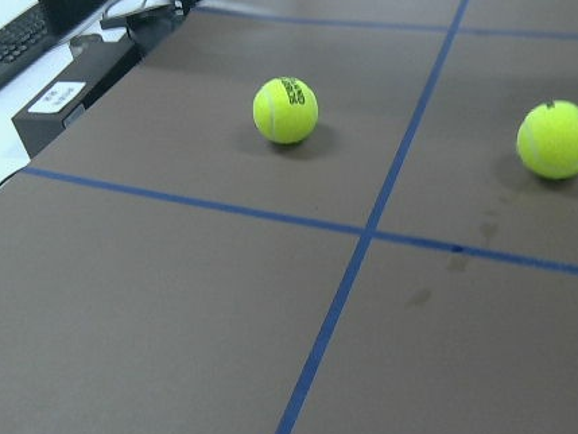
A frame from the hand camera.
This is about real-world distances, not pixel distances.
Based on this photo, what's the distance between pixel (511, 19) and pixel (549, 343)?
That's roughly 55.7 cm.

So how far is pixel (264, 3) from pixel (252, 260)?
Roughly 56.1 cm.

Distance from camera to pixel (147, 287): does it exceed 30 cm? (Y/N)
Y

Depth estimate for pixel (549, 343), please.
About 50.5 cm from the camera.

Check: pixel (487, 192) nearer than 34 cm to camera? (Y/N)
N

farther from camera: pixel (264, 3) or pixel (352, 254)?
Pixel (264, 3), it's more distant.

Ranking pixel (252, 260) and pixel (511, 19) by distance from the camera, which comes out farther?
I think pixel (511, 19).

